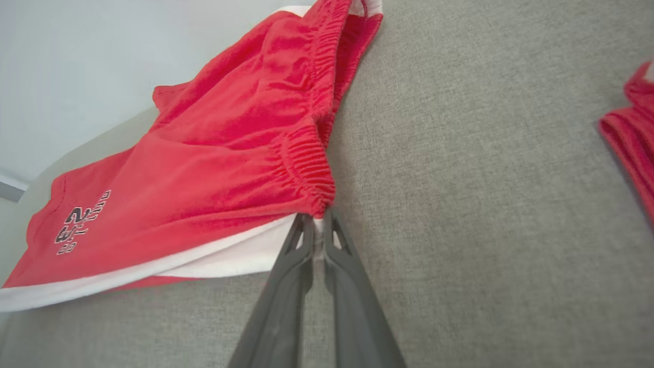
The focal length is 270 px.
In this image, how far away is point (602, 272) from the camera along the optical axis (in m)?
0.081

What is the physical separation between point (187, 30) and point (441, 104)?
0.441 metres

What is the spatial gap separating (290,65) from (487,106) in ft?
0.377

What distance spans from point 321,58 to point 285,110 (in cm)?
3.9

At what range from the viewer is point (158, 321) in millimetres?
147

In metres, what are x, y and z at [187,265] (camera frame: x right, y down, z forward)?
(-0.077, 0.045, 0.145)

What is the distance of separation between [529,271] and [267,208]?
10.9 cm

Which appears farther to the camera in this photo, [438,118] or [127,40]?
[127,40]

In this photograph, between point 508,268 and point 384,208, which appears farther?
point 384,208

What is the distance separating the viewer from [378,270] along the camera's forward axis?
0.361 feet

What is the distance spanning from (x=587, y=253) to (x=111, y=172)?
320mm

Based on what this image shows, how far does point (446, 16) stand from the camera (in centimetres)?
17.4

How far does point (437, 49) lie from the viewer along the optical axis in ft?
0.522

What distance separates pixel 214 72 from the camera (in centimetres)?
24.9

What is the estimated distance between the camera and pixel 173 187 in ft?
0.525

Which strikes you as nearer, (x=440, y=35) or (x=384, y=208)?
(x=384, y=208)

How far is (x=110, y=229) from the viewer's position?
0.171m

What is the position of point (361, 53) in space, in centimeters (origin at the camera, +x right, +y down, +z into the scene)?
(2.3, -8.8, 17.9)

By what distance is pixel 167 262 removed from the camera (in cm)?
14.6

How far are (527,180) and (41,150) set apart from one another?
98.8 cm

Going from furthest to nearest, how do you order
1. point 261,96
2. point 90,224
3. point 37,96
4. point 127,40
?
point 37,96
point 127,40
point 90,224
point 261,96

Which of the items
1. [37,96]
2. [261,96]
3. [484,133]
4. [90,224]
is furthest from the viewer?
[37,96]

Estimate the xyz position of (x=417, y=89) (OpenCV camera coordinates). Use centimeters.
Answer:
(5.1, -5.3, 14.9)
